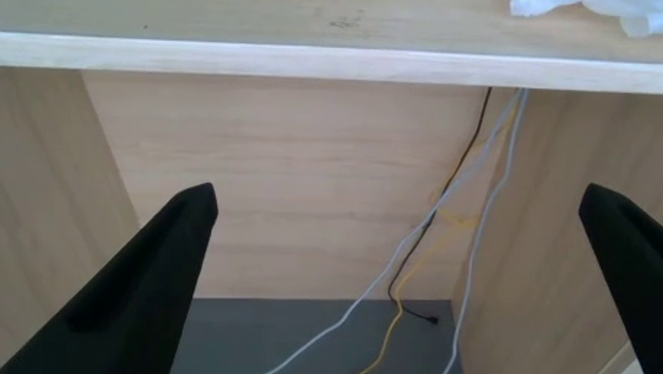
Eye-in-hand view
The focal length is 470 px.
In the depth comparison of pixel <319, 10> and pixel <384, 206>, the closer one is pixel <319, 10>.
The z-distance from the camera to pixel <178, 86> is 0.804m.
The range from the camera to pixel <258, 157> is 0.899m.
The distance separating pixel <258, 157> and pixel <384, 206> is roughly 0.272m.
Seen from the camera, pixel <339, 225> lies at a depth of 1.021m.
